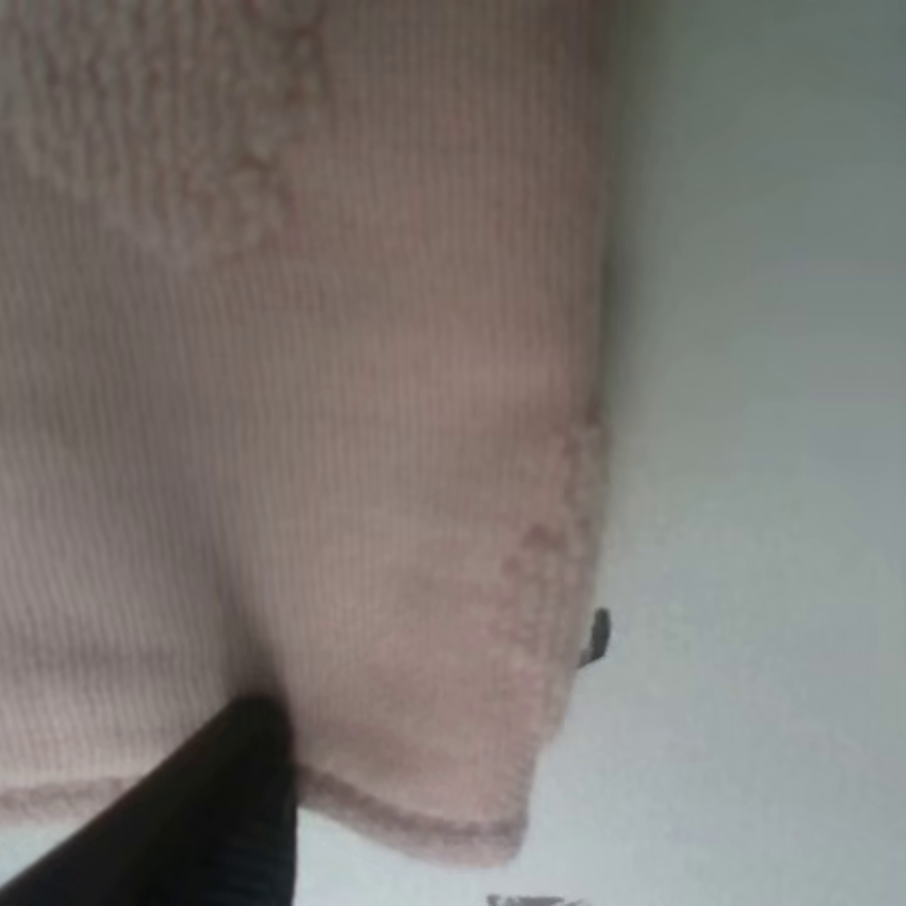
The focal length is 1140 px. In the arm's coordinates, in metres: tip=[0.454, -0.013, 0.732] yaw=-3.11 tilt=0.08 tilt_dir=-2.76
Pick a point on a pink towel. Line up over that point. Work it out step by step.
Pink towel: pixel (282, 240)
Going straight down, the gripper lands at: (605, 738)
Error right in the picture ≈ -0.028 m
Error up in the picture ≈ 0.055 m
Picture right, in the arm's axes = (cos(yaw), sin(yaw)) = (cos(-3.11), sin(-3.11)) = (-1.000, -0.032)
Picture up, in the arm's axes = (-sin(yaw), cos(yaw)) = (0.032, -1.000)
Move = error right × picture right + error up × picture up = -0.028 × (-1.000, -0.032) + 0.055 × (0.032, -1.000) = (0.030, -0.054) m
New position = tip + move = (0.454, -0.013) + (0.030, -0.054) = (0.484, -0.067) m
Length of the move = √(0.030² + (-0.054)²) = 0.062 m
Lined up before moving (within 0.02 m)? 0.062 ≥ 0.02, so no
